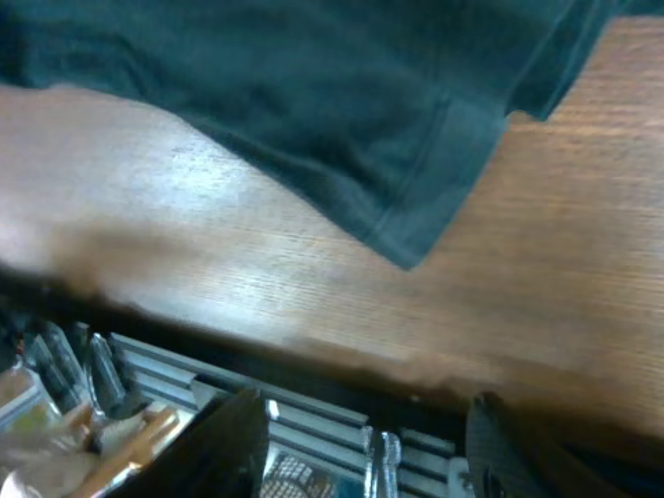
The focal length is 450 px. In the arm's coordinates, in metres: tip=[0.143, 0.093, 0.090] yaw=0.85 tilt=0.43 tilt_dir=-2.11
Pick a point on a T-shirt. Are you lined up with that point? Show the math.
T-shirt: pixel (357, 91)
Where the gripper would land: (477, 221)
Gap right in the picture ~ -0.052 m
Gap up in the picture ~ 0.045 m
Picture right, in the arm's axes = (cos(yaw), sin(yaw)) = (cos(0.85), sin(0.85)) = (0.660, 0.751)
Picture up, in the arm's axes = (-sin(yaw), cos(yaw)) = (-0.751, 0.660)
Move = gap right * picture right + gap up * picture up = -0.052 * (0.660, 0.751) + 0.045 * (-0.751, 0.660) = (-0.068, -0.009) m
Goal = tip + move = (0.143, 0.093) + (-0.068, -0.009) = (0.075, 0.084) m
Length of the move = sqrt((-0.068)**2 + (-0.009)**2) = 0.069 m
Lined up (within 0.02 m)? 0.069 >= 0.02, so no
